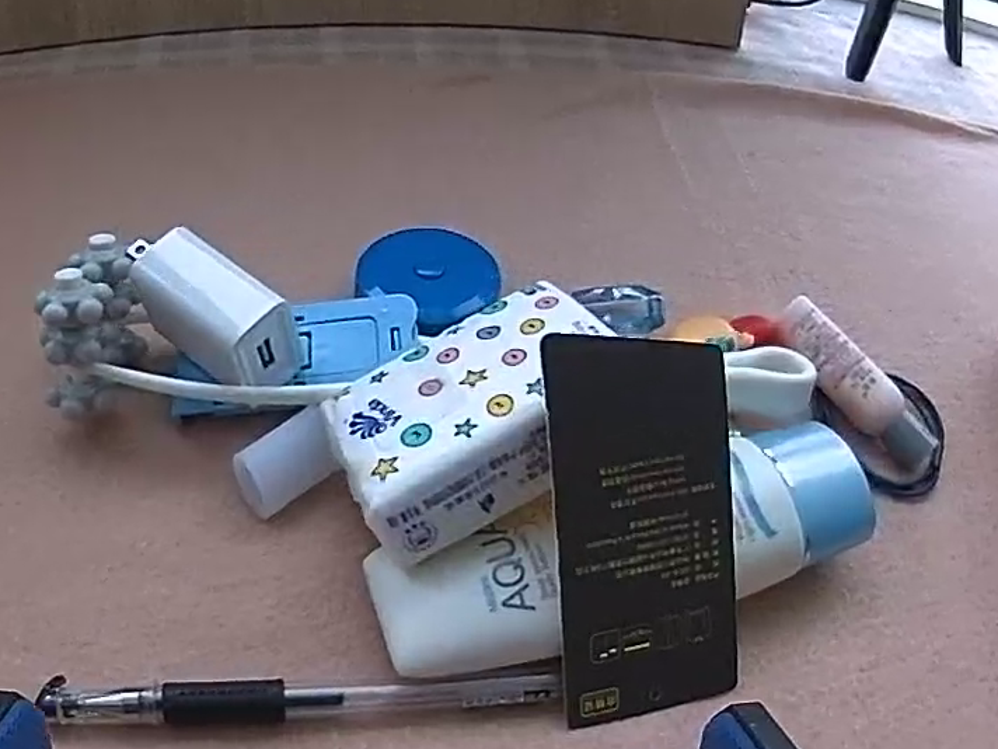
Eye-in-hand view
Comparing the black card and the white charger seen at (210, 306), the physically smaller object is the white charger.
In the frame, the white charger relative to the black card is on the left.
